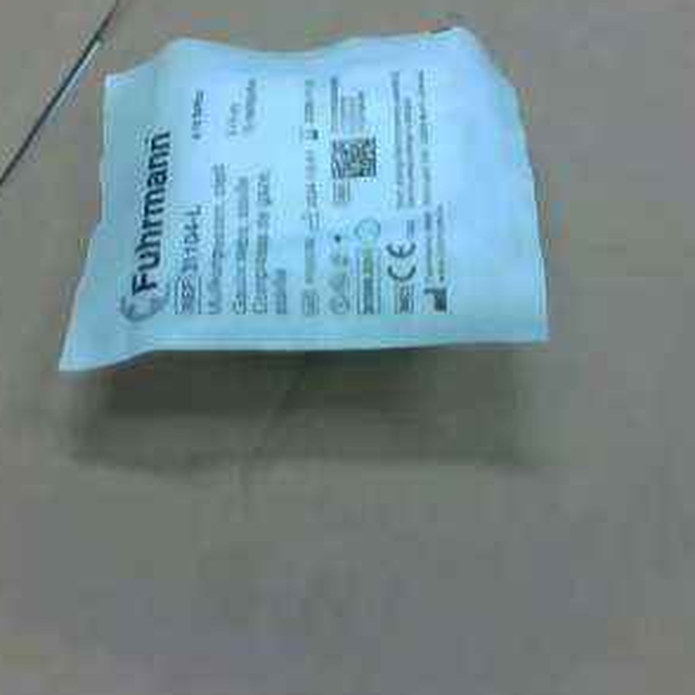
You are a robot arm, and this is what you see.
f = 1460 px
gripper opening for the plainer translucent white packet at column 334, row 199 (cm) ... 8.0
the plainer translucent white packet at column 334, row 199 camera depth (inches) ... 10.3
